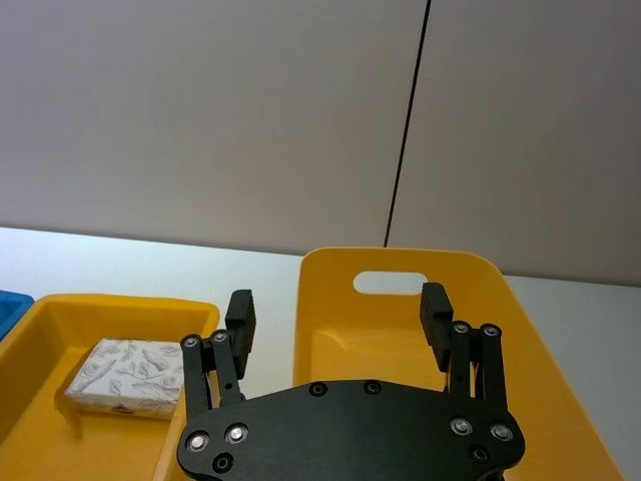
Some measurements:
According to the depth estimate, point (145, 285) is 49cm from the camera.
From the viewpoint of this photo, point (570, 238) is 52cm away.
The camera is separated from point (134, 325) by 38cm.
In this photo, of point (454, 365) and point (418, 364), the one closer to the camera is point (454, 365).
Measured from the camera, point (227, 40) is 40cm away.
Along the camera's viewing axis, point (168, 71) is 43cm out.
